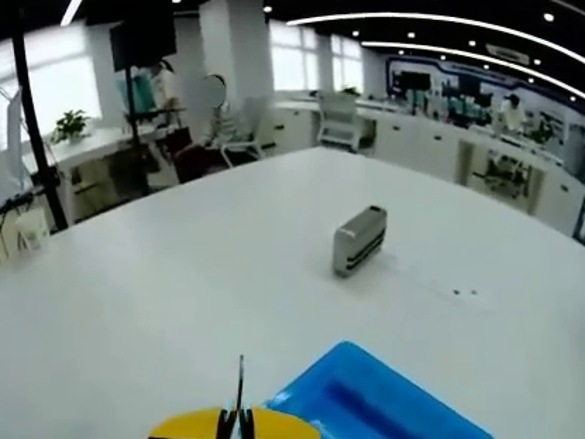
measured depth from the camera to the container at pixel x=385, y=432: 20.1 centimeters
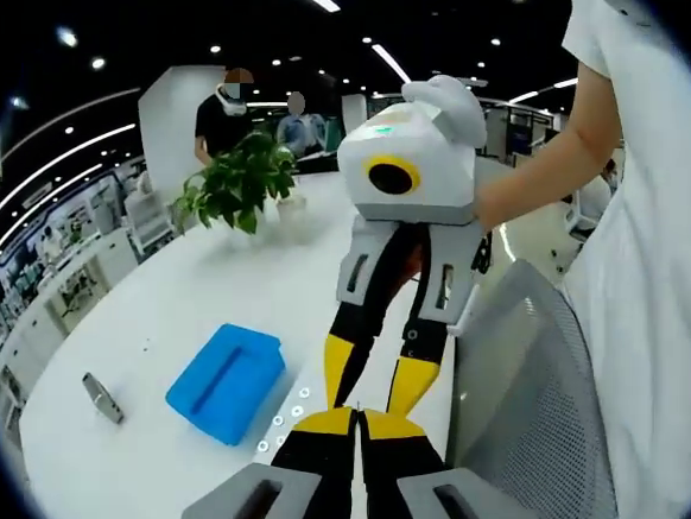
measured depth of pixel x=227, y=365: 35.4 centimeters
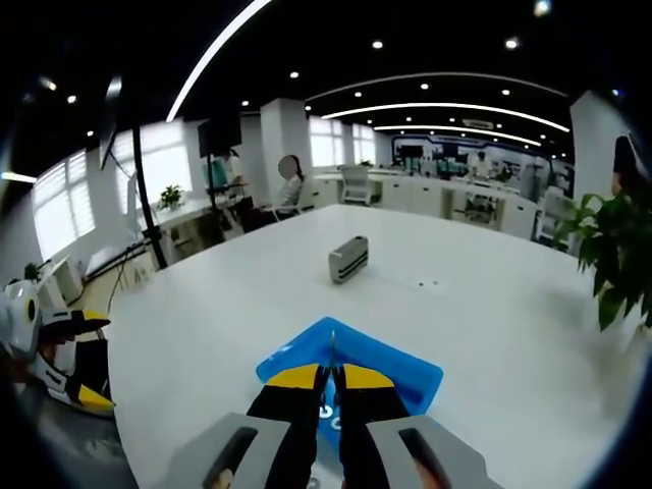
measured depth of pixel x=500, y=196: 184.0 centimeters
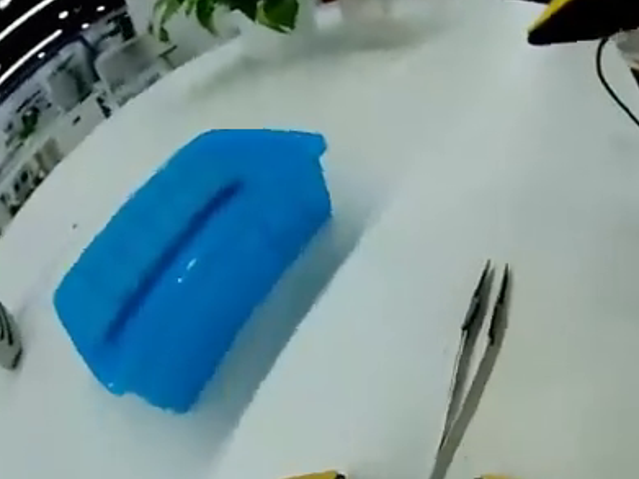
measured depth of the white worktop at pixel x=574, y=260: 15.3 centimeters
